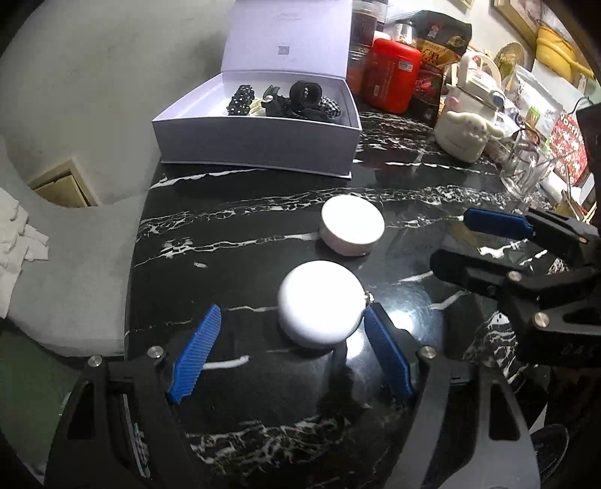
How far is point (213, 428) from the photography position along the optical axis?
9.7 centimetres

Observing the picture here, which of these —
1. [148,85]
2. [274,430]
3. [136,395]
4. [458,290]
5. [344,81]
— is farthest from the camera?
[148,85]

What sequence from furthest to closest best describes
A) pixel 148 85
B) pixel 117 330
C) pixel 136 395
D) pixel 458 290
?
pixel 148 85, pixel 117 330, pixel 458 290, pixel 136 395

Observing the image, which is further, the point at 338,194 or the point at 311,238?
the point at 338,194

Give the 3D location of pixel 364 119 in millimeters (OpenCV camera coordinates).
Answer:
(125, -211, 347)

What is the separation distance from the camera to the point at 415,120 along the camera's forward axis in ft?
1.279

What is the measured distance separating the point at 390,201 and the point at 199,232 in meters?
0.185

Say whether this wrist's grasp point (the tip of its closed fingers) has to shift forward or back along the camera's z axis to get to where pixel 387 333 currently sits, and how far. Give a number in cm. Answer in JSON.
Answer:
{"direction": "back", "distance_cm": 4.5}

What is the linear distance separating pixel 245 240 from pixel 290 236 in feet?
0.119

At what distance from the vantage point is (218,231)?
18.5 cm

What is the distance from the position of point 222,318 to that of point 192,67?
0.574 m

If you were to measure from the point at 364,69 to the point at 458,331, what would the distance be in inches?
18.39

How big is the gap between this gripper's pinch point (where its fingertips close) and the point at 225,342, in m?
0.052

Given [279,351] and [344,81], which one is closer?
[279,351]

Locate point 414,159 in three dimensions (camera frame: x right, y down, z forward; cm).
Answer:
(17.2, -11.6, 28.1)

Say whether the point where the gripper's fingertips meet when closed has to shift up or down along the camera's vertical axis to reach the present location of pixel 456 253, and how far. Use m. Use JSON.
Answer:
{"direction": "up", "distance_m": 0.029}

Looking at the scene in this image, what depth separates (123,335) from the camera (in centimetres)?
36.8

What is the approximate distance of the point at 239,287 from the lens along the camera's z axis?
0.512 feet

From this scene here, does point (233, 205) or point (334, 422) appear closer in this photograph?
point (334, 422)

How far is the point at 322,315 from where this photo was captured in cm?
11.3

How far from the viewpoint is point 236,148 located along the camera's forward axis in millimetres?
221

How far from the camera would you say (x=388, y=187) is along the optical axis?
0.234m

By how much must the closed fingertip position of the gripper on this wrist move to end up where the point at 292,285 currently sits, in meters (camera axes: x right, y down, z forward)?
(0.000, -0.011, -0.008)

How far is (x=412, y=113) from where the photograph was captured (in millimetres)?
401

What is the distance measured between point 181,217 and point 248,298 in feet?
0.328

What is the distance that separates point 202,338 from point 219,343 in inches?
1.86

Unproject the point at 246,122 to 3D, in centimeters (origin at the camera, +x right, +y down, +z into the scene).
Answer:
(-4.4, -11.2, 19.6)
